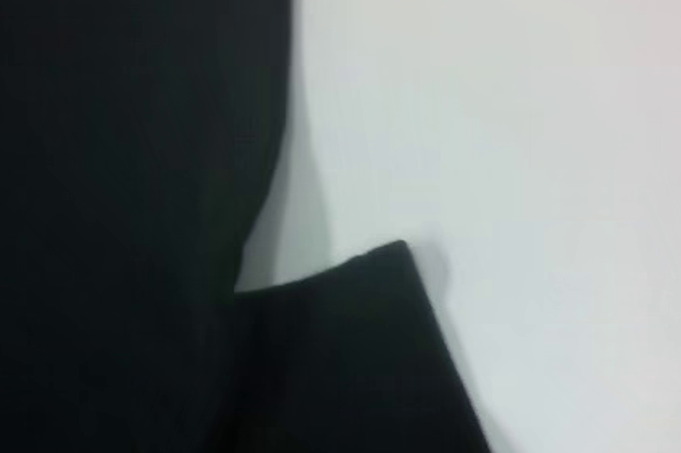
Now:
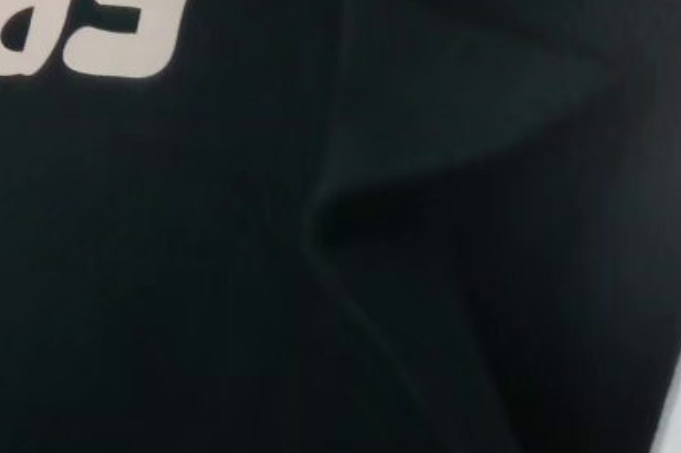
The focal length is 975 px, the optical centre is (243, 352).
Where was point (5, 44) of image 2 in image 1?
out of view
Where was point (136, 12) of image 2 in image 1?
out of view
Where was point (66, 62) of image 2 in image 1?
out of view
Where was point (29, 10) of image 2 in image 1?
out of view
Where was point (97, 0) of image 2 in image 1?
out of view
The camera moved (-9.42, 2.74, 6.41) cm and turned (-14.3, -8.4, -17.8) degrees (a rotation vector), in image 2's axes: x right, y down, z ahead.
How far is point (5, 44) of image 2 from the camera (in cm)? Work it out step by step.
Match in image 1: out of view, so can't triangulate
Depth ≈ 29.4 cm
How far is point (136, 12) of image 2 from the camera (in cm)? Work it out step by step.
Match in image 1: out of view, so can't triangulate
Depth ≈ 27.7 cm
